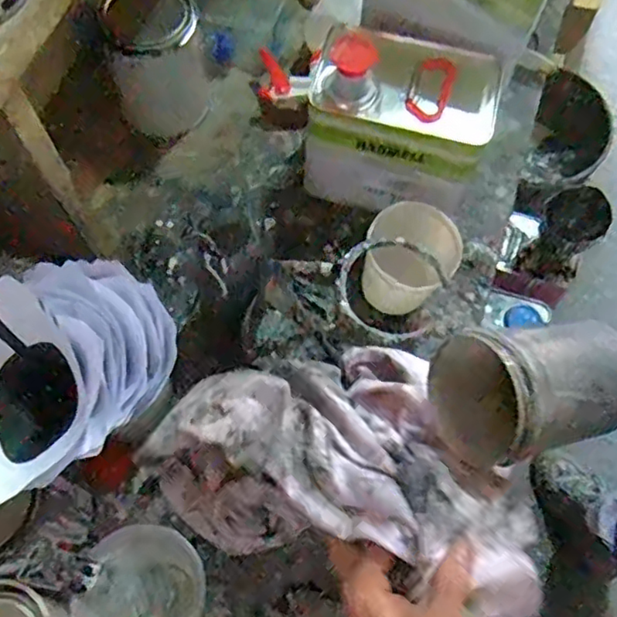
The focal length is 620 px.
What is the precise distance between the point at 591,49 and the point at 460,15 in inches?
50.12

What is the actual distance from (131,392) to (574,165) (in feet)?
3.541

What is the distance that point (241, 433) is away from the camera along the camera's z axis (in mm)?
474

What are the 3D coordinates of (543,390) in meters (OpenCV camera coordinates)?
(0.145, 0.051, 0.382)

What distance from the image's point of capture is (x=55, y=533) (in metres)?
0.522

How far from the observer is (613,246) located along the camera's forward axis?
1.472 meters

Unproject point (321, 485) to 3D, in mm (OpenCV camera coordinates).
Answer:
(9, 126, 432)

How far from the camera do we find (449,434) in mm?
445

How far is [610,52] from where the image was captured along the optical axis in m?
1.701

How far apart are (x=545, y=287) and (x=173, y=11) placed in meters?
0.589

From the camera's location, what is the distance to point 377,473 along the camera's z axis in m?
0.413

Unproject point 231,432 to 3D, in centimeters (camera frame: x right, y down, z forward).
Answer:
(-6.0, 9.7, 47.5)

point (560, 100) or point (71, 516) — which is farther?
point (560, 100)

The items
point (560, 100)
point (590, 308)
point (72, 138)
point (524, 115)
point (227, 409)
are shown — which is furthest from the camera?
point (590, 308)

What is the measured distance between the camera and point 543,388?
0.382 m

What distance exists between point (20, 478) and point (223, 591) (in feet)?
0.775

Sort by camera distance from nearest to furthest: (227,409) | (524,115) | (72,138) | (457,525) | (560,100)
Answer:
1. (457,525)
2. (227,409)
3. (72,138)
4. (524,115)
5. (560,100)

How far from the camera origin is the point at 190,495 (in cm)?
53.2

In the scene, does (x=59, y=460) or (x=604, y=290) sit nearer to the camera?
(x=59, y=460)

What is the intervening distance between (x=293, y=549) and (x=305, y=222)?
0.357 meters

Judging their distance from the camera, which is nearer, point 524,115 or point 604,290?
point 524,115

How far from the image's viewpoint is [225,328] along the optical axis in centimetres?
66.8

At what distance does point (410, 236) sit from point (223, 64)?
33.7 cm
